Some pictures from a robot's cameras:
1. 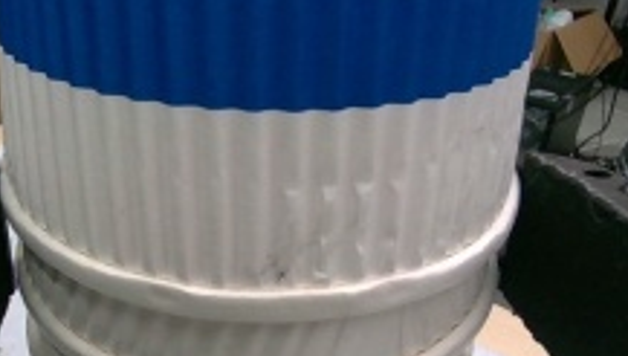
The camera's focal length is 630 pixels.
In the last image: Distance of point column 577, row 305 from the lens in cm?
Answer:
9.3
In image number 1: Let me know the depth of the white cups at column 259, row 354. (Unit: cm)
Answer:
6.6
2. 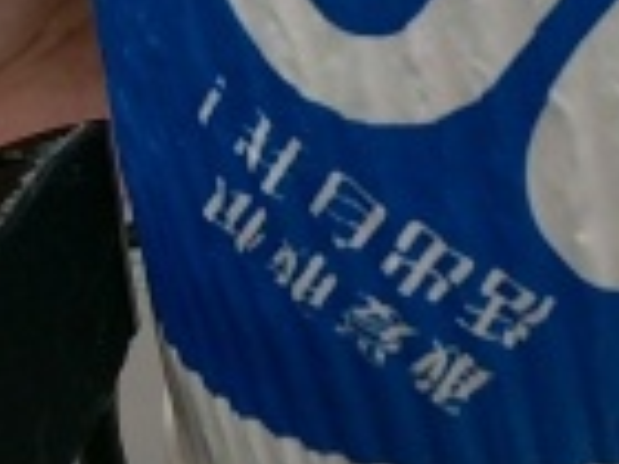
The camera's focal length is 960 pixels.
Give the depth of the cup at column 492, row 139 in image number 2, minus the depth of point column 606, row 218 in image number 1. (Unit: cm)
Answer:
-2.6
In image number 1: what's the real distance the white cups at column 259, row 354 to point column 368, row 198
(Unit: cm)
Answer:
2.0
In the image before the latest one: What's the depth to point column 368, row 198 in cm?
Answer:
6.3
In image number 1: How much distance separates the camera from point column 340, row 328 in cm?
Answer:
6.7
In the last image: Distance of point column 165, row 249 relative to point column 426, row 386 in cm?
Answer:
2.5
